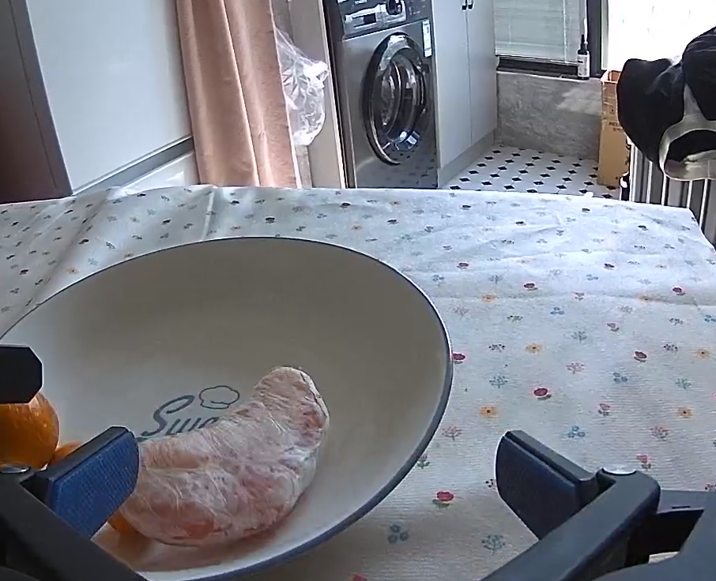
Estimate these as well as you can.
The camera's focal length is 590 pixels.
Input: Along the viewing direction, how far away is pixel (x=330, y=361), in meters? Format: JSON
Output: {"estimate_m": 0.263}
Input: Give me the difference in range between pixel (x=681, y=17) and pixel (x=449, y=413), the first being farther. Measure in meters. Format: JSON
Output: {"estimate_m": 1.891}
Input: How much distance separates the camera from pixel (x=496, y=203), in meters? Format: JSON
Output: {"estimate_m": 0.431}
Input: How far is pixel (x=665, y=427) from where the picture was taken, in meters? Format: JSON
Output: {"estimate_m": 0.222}
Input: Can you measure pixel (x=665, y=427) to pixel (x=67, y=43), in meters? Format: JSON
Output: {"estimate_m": 1.062}
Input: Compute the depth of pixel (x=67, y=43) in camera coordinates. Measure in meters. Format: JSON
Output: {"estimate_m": 0.899}
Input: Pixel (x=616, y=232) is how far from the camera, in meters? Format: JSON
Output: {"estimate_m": 0.376}
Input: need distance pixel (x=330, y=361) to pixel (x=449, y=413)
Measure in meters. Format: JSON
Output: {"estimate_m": 0.058}
